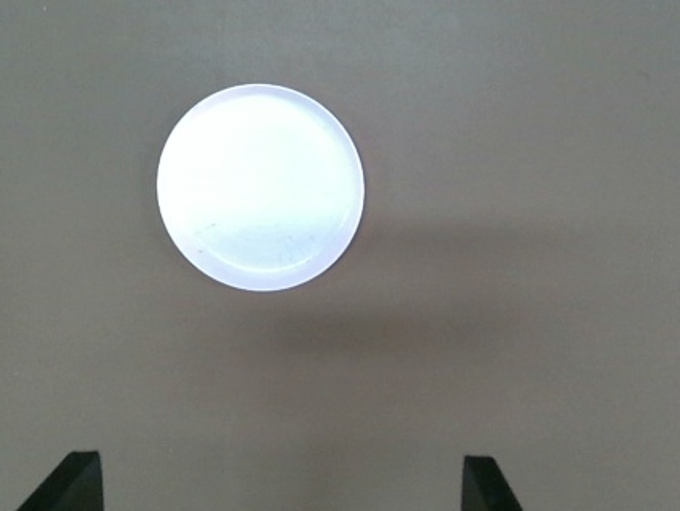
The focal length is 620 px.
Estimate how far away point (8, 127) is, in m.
0.559
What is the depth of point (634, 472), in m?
0.614
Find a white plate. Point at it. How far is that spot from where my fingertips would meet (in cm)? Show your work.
Where the fingertips would meet: at (288, 470), depth ≈ 16.4 cm
White plate: at (260, 188), depth ≈ 56.2 cm
Ahead = object depth - fingertip depth = 56.2 - 16.4 = 39.8 cm
Right of the fingertips ≈ -5.1 cm
Down from the fingertips ≈ -11.4 cm
Distance = sqrt(ahead^2 + right^2 + down^2) = sqrt(39.8^2 + (-5.1)^2 + (-11.4)^2) = 41.7 cm
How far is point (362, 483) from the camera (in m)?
0.625
